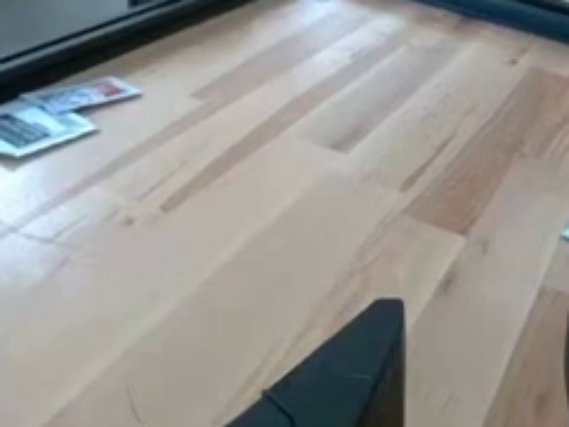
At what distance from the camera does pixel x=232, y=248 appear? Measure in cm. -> Close to 37.5 cm.
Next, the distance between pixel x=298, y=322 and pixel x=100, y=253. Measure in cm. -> Best guess: 9.9 cm.
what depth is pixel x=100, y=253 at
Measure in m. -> Around 0.367 m.
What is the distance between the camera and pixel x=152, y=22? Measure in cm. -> Roughly 57.8 cm.
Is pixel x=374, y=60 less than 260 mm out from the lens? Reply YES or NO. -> NO.
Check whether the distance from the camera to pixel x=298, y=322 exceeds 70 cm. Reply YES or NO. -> NO.
